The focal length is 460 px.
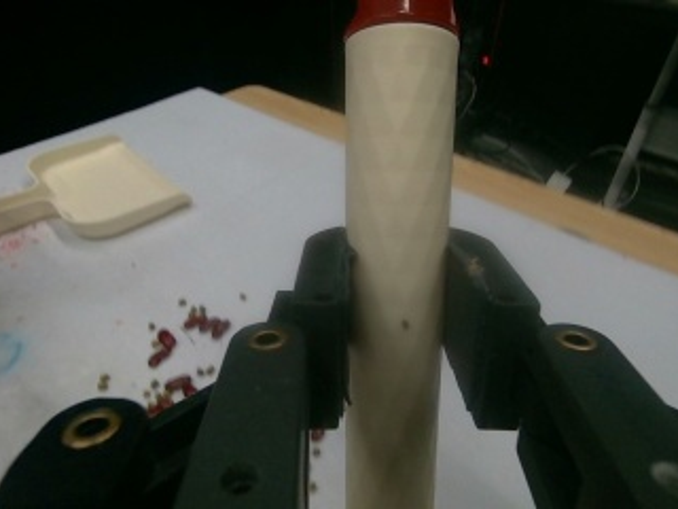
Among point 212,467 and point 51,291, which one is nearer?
point 212,467

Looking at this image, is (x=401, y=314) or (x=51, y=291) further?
(x=51, y=291)

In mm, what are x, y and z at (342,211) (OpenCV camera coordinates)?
(4, -42, 450)

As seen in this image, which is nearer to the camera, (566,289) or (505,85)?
(566,289)

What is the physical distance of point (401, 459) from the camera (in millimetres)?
98

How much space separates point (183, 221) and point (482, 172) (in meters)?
0.328

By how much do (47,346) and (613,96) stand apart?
5.701 ft

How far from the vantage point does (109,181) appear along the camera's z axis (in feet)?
1.576

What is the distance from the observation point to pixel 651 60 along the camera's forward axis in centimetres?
136.1

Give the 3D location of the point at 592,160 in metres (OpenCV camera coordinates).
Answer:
(0.924, -0.344, 1.637)

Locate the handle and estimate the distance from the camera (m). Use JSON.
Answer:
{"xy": [401, 213], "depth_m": 0.089}

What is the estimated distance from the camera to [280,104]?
2.164 feet

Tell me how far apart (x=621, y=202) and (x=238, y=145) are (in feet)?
4.877

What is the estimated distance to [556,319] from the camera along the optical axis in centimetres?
32.9

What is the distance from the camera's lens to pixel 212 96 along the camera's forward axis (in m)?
0.656

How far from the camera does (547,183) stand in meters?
1.672

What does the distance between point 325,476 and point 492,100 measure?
6.446 feet

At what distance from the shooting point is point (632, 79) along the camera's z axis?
143.2 centimetres
